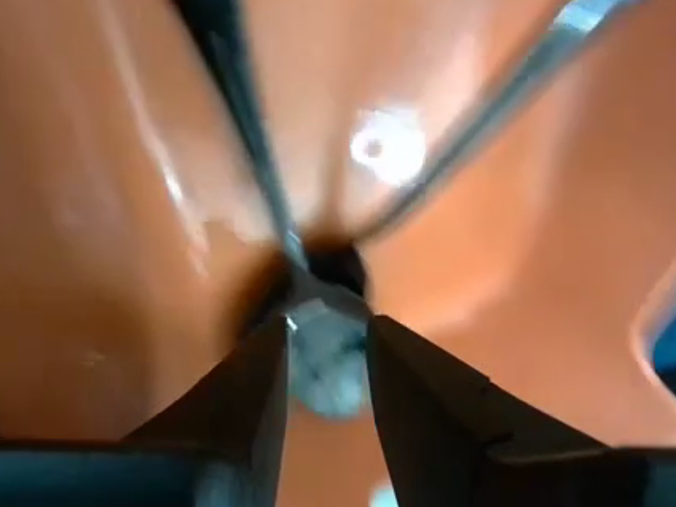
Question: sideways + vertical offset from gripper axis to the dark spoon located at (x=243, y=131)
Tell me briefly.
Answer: Move the gripper 19 mm left and 38 mm up.

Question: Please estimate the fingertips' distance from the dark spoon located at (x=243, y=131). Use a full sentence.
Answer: Right now, the dark spoon located at (x=243, y=131) is 56 mm from the gripper tips.

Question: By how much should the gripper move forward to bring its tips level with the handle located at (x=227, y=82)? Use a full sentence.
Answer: In the gripper's forward direction, the gap from the tips to the handle located at (x=227, y=82) measures 30 mm.

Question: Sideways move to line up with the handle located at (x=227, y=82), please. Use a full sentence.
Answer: Centering the tool tip on the handle located at (x=227, y=82) calls for a sideways translation of 22 mm left.

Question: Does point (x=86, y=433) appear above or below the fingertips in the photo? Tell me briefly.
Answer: In the photo, point (x=86, y=433) is below the fingertips.

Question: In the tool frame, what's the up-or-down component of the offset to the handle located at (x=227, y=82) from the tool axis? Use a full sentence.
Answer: In the wrist view, the vertical jog that puts the tool tip in line with the handle located at (x=227, y=82) is 50 mm up.

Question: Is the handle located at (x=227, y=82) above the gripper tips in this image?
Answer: Yes.

